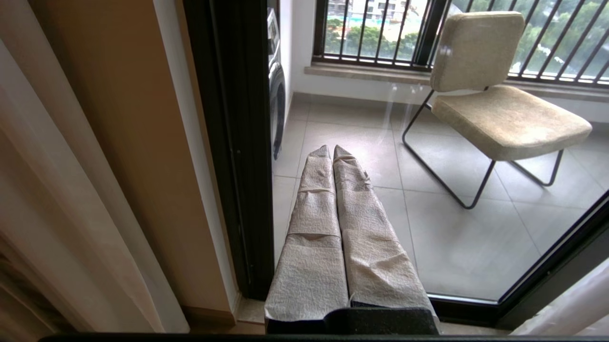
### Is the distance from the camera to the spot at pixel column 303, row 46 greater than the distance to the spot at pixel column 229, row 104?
yes

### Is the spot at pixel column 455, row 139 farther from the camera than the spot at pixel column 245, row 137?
yes

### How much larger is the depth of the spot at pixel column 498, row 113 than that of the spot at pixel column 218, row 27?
96.0 centimetres

